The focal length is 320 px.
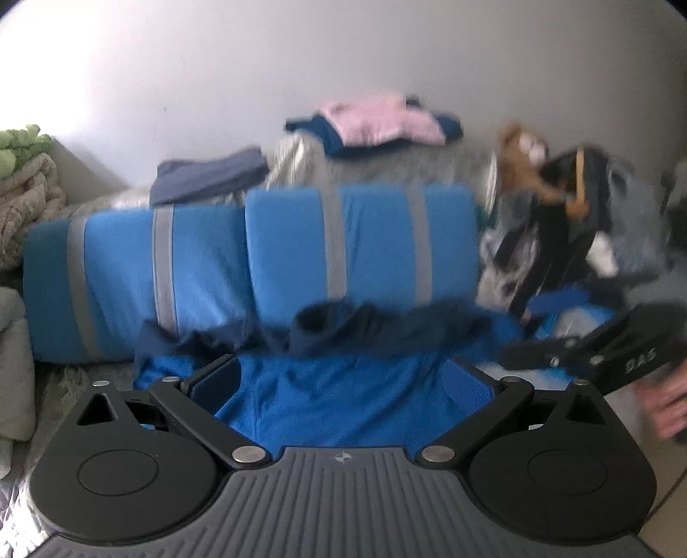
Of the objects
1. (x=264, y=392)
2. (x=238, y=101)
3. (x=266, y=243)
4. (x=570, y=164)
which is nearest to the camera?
(x=264, y=392)

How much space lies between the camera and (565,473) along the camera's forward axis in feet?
0.148

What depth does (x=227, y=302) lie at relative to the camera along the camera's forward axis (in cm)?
63.1

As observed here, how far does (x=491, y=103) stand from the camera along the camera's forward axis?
36.12 inches

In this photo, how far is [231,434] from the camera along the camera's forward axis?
0.068 meters

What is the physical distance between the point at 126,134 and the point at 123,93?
13.2 cm

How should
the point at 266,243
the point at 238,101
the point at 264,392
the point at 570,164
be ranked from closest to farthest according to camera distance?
the point at 264,392, the point at 266,243, the point at 238,101, the point at 570,164

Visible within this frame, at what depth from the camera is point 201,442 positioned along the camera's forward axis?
6.5 centimetres

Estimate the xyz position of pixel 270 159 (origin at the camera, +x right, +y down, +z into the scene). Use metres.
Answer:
(-0.178, -0.316, 0.726)

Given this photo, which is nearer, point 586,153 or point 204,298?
point 204,298

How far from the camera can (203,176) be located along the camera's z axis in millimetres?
683

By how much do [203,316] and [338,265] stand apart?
30.4 cm

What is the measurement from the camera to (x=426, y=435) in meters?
0.475

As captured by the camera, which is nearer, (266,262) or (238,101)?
(266,262)

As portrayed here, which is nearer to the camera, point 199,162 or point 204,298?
point 204,298

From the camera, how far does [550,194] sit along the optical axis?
822 millimetres

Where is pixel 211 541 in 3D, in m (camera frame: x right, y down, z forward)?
(-0.021, 0.040, 0.036)

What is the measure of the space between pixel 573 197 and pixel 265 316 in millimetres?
1097

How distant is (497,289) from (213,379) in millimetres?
790

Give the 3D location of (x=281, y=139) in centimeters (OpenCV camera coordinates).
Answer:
(-17.6, -42.5, 82.9)

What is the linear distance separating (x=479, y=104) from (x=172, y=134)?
1.003 meters

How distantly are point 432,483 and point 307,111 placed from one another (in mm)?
951

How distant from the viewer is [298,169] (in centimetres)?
72.7
